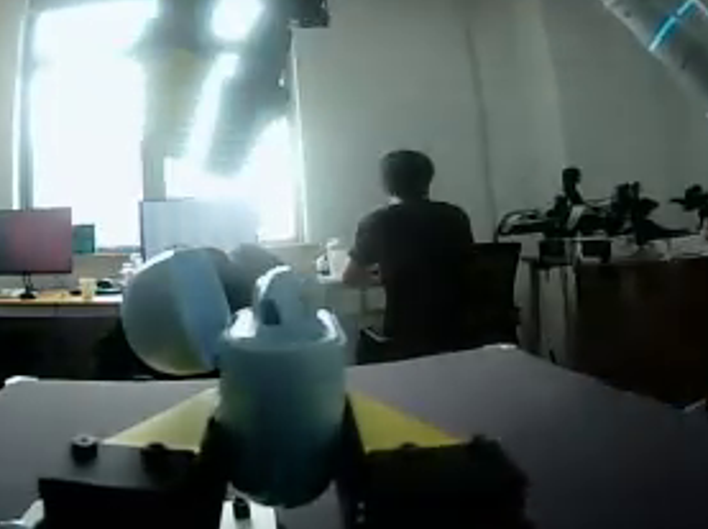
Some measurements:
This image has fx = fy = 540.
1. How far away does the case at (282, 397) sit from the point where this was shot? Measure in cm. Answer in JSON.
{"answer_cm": 10.4}
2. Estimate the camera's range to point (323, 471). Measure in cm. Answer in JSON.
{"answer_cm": 11.0}
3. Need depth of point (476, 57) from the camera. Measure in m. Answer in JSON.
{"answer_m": 3.026}
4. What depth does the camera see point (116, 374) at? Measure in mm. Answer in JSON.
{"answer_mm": 1557}
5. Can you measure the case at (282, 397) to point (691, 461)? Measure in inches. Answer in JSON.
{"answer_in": 13.3}
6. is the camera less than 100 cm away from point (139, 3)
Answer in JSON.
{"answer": false}
